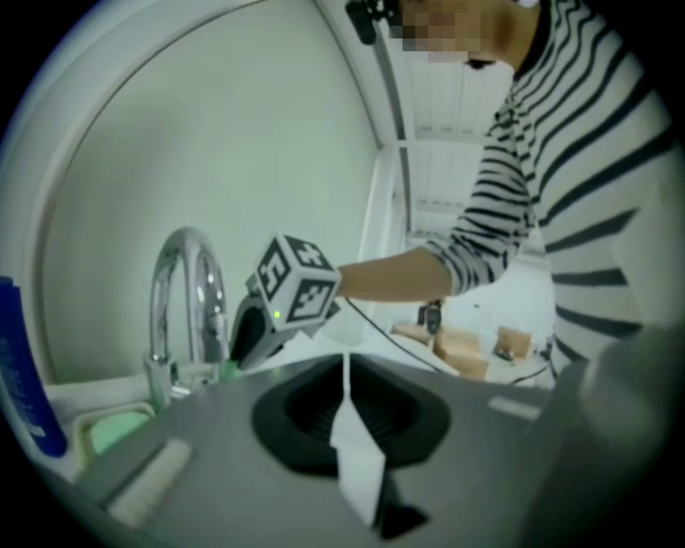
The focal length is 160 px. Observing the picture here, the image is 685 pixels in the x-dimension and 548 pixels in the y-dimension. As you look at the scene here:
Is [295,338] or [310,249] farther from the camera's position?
[295,338]

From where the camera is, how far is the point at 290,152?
497 mm

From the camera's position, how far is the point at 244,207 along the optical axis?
39.5 cm

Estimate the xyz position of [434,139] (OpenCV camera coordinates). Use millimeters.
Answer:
(971, -1470, 1304)

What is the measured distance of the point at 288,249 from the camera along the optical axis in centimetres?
14.6

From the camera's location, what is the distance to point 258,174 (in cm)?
40.9

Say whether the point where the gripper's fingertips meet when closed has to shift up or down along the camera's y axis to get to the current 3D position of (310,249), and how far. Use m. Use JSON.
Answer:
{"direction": "up", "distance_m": 0.082}

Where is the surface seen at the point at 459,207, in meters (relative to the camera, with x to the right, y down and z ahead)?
(2.215, -1.307, 2.577)

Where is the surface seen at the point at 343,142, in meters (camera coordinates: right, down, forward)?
(-0.009, -0.806, 0.820)

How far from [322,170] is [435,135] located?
5.318ft

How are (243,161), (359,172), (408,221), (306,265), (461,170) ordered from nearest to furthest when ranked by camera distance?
(306,265) → (243,161) → (359,172) → (461,170) → (408,221)

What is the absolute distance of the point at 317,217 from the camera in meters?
0.742

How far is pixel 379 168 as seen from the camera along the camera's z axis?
1.439 m

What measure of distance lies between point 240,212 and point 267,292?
0.366 m

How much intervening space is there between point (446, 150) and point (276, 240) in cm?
241.9

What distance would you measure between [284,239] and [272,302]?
0.209 ft

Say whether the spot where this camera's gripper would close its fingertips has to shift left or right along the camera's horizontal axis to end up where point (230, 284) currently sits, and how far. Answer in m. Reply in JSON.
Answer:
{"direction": "left", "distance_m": 0.327}

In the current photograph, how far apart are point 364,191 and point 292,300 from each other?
1393mm

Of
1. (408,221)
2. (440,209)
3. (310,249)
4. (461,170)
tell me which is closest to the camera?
(310,249)

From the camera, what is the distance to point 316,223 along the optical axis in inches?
29.29

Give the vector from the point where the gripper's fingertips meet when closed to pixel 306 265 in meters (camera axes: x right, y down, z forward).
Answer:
(-0.042, -0.061, 0.034)

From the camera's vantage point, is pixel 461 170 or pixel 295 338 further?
pixel 461 170

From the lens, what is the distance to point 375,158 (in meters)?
1.425

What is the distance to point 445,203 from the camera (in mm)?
2630

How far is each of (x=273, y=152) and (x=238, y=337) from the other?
55.4 centimetres

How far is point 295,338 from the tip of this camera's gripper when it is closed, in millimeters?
446

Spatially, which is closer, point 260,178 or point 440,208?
point 260,178
